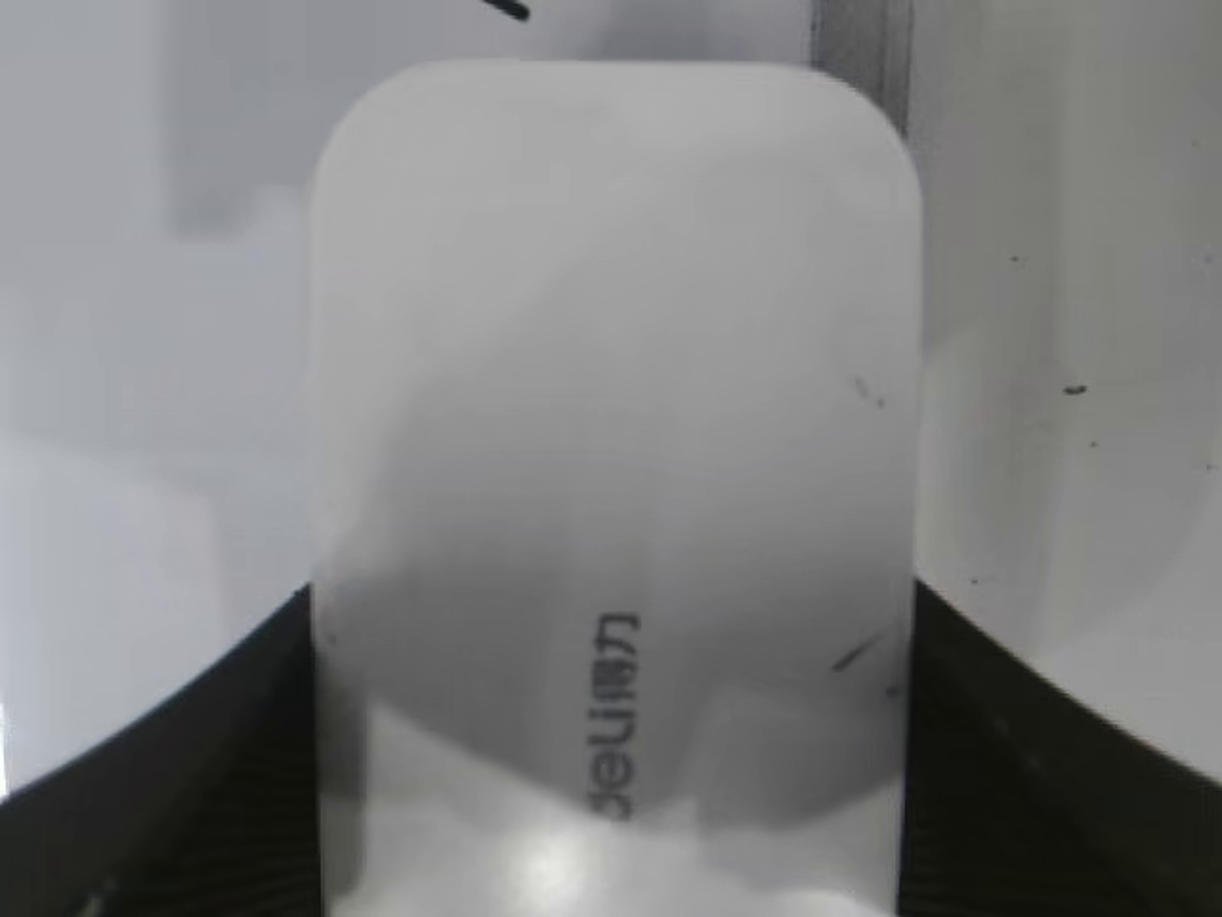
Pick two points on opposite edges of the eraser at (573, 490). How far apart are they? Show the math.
Real span ≈ 6.0 cm
Edges: (316, 490), (913, 490)
Span in the image = 913 − 316 = 597 px
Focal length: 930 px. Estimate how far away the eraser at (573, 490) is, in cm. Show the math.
Distance = focal length × real span / span in the image = 930 × 6.0 / 597 = 9.3 cm
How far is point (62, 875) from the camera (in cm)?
5.9
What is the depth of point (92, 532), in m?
0.143
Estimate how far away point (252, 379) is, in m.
0.140
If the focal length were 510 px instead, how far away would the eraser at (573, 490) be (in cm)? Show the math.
Distance = focal length × real span / span in the image = 510 × 6.0 / 597 = 5.1 cm
